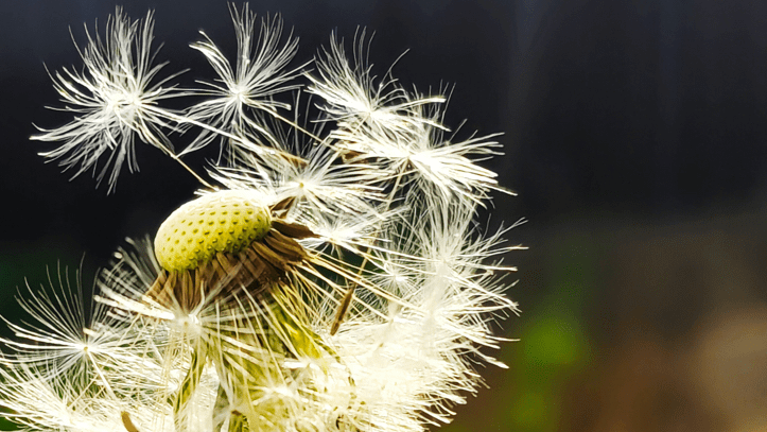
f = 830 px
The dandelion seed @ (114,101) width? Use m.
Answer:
0.013
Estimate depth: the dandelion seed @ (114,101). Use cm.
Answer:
6.1
